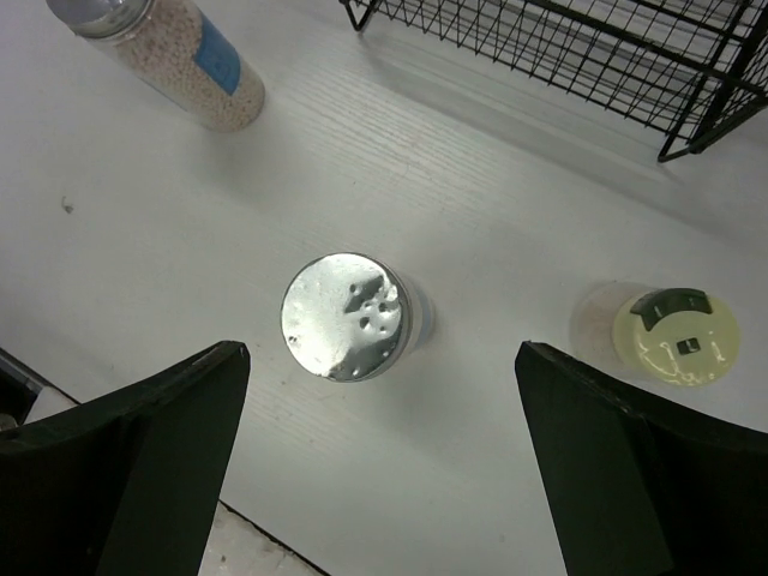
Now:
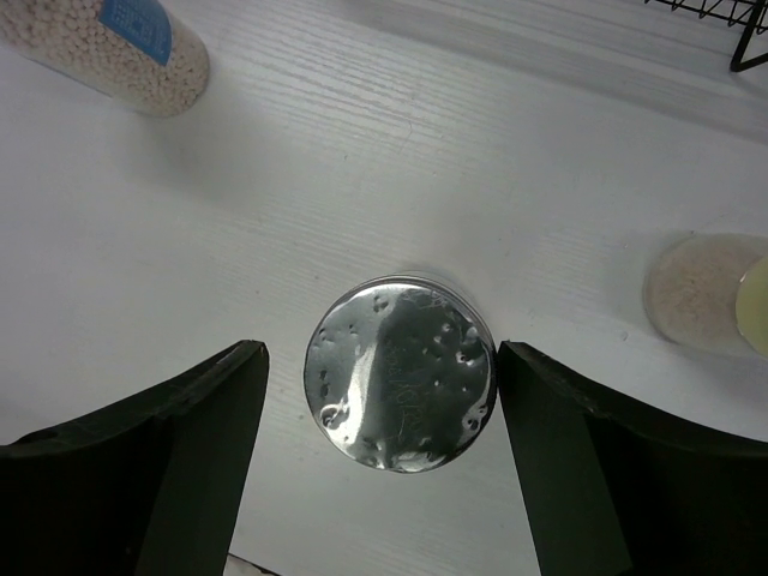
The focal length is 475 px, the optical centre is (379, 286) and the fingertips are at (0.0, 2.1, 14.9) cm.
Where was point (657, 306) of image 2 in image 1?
[576, 333]
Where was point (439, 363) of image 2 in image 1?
[368, 310]
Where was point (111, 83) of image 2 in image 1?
[190, 102]
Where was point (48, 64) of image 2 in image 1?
[152, 83]
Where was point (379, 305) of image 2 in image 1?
[338, 266]
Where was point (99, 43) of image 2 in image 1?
[189, 75]
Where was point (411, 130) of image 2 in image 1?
[407, 169]
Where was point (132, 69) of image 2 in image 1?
[207, 94]
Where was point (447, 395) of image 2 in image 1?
[369, 332]
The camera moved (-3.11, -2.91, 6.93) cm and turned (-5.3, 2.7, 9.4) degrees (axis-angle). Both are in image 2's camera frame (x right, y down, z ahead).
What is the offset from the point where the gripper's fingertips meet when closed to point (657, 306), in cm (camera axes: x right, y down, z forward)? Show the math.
In image 1: (576, 333)
Lens distortion: small
Corrected for the turn = (576, 333) rotated by (5.3, -2.7, -9.4) degrees = (551, 258)
Disparity in x = 551 − 657 = -106 px
Pixels from centre = 551 − 379 = 172 px
Depth = (focal length × move right − pixels from centre × move ahead) / disparity = (475 × (-3.11) − 172 × 6.93) / (-106) = (-1477.25 − 1191.96) / (-106) = -2669.21 / (-106) = 25.2 cm
Right of the camera ≈ 14.9 cm
Down from the camera ≈ 1.1 cm
From the fingertips = (right, down, depth) − fingertips = (14.9, 1.1, 25.2) − (0.0, 2.1, 14.9) = (14.9, -1.0, 10.3) cm
Would the fingertips close on that exact spot? no
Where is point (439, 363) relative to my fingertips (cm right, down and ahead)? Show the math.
In image 1: (368, 310)
Lens distortion: small
Corrected for the turn = (368, 310) rotated by (5.3, -2.7, -9.4) degrees = (346, 270)
Disparity in x = 346 − 439 = -93 px
Pixels from centre = 346 − 379 = -33 px
Depth = (focal length × move right − pixels from centre × move ahead) / disparity = (475 × (-3.11) − (-33) × 6.93) / (-93) = (-1477.25 − (-228.69)) / (-93) = -1248.56 / (-93) = 13.4 cm
Right of the camera = (x − centre x) × depth / focal length = (439 − 379) × 13.4 / 475 = 1.7 cm
Down from the camera = (y − centre y) × depth / focal length = (363 − 286) × 13.4 / 475 = 2.2 cm
From the fingertips = (right, down, depth) − fingertips = (1.7, 2.2, 13.4) − (0.0, 2.1, 14.9) = (1.7, 0.1, -1.5) cm
Would the fingertips close on that exact spot? maybe
